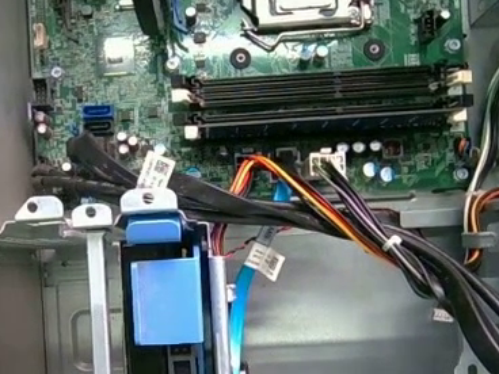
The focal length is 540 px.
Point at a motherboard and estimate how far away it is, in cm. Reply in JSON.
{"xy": [301, 48], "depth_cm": 30.0}
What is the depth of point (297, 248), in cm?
31.9
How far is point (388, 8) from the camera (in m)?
0.30
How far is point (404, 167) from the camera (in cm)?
29.9
